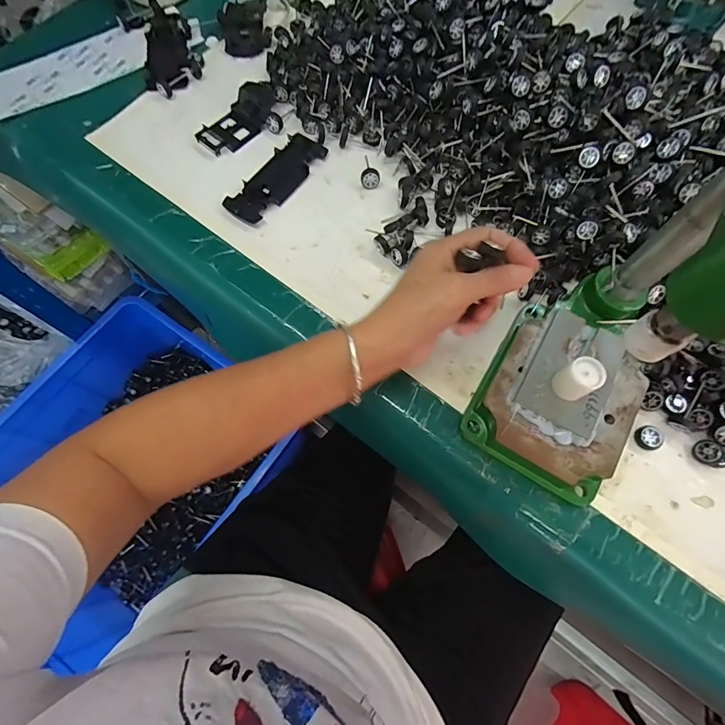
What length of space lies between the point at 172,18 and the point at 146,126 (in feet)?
0.567

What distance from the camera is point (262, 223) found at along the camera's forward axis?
41.7 centimetres

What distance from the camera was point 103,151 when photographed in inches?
17.65

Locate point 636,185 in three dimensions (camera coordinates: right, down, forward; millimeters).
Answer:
(243, -157, 366)

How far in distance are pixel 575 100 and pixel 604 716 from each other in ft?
3.526

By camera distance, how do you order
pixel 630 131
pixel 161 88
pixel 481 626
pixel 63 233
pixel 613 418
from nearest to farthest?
pixel 613 418 → pixel 630 131 → pixel 161 88 → pixel 481 626 → pixel 63 233

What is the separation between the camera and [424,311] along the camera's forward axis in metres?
0.279

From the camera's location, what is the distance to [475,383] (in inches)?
14.39

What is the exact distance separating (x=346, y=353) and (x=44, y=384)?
2.760ft

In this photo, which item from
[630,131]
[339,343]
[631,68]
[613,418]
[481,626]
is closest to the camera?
[339,343]

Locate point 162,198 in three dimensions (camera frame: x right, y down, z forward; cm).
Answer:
(-20.3, -16.7, 42.0)

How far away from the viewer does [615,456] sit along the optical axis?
12.36 inches

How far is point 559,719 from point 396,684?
0.758m

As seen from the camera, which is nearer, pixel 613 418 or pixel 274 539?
pixel 613 418

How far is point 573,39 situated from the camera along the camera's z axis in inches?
17.37

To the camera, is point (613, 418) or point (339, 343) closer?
point (339, 343)

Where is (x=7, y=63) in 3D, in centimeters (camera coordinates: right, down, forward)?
(-42.4, -35.8, 49.3)

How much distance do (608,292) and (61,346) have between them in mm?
1067

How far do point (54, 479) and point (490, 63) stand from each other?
0.518 meters

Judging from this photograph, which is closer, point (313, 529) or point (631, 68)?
point (631, 68)

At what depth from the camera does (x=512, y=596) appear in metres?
0.531

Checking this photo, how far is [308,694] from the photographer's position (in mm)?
263

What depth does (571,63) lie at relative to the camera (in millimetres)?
393
